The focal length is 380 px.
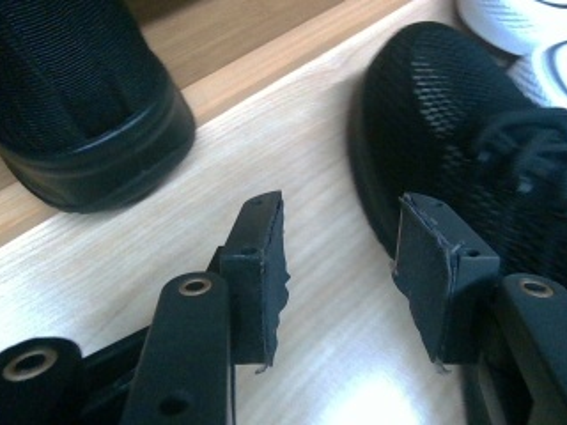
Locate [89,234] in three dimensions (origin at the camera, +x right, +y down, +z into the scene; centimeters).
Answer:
(-9.5, 1.1, 19.4)

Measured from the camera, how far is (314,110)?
23.2 centimetres

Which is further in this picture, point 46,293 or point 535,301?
point 46,293

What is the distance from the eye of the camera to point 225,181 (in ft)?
0.687

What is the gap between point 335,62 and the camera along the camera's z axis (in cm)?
24.8

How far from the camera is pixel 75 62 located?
13.5 cm

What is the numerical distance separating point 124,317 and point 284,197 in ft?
0.318

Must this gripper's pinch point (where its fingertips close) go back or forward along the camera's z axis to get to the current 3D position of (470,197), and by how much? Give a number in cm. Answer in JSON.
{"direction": "forward", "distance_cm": 3.4}

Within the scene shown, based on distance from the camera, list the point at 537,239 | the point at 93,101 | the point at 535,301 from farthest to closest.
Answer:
the point at 93,101, the point at 537,239, the point at 535,301

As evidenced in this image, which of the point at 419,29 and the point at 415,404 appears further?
the point at 419,29

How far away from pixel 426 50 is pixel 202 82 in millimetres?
123

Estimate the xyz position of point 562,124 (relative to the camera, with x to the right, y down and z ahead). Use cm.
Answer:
(10.9, -3.4, 14.3)

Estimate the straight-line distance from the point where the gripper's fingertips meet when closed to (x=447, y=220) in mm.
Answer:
33

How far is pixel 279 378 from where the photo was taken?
172 millimetres

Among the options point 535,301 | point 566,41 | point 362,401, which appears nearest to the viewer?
point 535,301

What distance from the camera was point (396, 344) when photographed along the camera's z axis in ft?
0.597

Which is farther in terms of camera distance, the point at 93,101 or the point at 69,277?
the point at 69,277

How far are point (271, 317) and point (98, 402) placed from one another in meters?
0.036

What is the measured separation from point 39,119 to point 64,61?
0.076 feet

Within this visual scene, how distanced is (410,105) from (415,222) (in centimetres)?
10.2

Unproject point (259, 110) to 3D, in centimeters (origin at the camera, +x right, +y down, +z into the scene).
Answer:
(-1.4, -6.0, 22.9)

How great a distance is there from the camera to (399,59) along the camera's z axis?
18.8 cm

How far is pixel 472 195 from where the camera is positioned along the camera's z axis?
0.474 ft

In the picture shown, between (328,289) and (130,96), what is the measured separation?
123 millimetres

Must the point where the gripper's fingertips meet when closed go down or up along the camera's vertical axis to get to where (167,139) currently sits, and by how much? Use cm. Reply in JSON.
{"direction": "up", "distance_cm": 3.9}

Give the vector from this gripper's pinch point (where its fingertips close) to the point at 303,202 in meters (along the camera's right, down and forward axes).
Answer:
(-0.006, -0.012, 0.096)

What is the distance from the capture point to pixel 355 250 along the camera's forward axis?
7.84 inches
